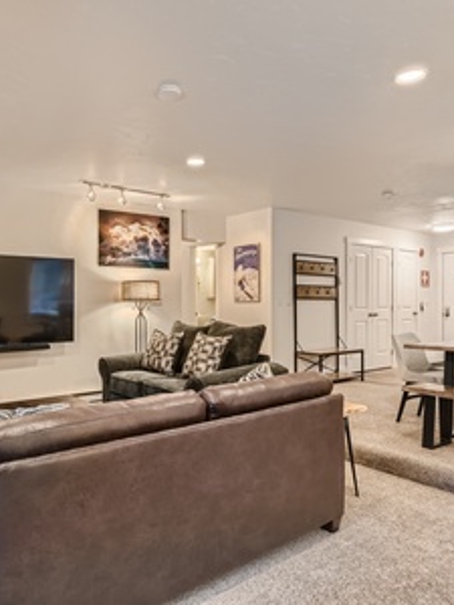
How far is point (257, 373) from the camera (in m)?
2.689
